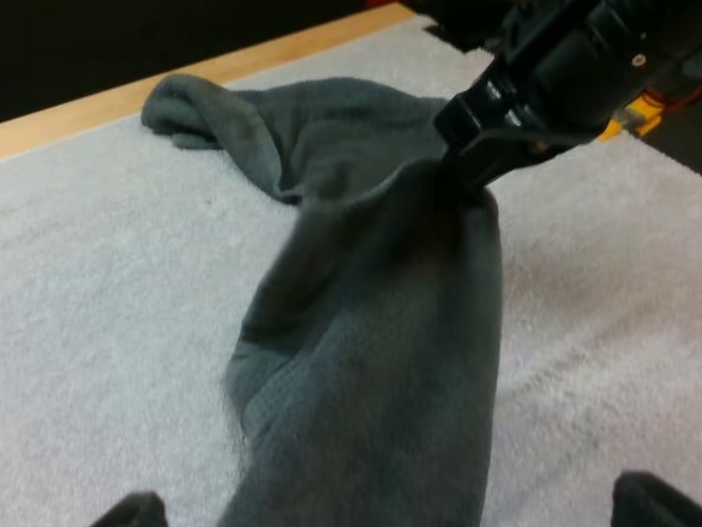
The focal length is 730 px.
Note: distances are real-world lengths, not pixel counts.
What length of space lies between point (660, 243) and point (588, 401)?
176mm

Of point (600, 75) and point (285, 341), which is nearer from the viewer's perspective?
point (600, 75)

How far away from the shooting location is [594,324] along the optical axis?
0.505 m

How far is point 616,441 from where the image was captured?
446 mm

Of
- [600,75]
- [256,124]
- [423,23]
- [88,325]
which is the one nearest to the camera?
[600,75]

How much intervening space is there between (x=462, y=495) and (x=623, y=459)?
0.117m

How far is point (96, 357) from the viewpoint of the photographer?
415 mm

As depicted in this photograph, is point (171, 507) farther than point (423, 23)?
No

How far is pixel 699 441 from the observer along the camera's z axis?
17.71 inches

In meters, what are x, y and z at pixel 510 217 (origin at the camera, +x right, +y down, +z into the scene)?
(0.126, -0.036, 0.578)

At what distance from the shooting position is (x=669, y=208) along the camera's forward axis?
60.6cm

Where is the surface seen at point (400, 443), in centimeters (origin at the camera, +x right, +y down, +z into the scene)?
(2.6, 9.6, 38.9)

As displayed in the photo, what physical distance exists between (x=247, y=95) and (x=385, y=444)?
0.370m

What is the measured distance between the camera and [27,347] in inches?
16.18

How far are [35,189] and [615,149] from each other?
1.573 feet

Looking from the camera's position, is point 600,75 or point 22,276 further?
point 22,276

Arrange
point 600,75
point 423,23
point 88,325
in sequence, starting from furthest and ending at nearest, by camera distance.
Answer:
point 423,23 > point 88,325 > point 600,75

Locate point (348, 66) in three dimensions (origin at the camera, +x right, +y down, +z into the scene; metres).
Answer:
(-0.002, -0.193, 0.726)

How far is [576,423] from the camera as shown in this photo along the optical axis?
45.2 cm

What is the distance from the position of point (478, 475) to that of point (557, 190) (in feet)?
0.972

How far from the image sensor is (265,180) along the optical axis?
1.866ft

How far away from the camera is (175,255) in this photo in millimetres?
489

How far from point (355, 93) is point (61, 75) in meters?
0.275
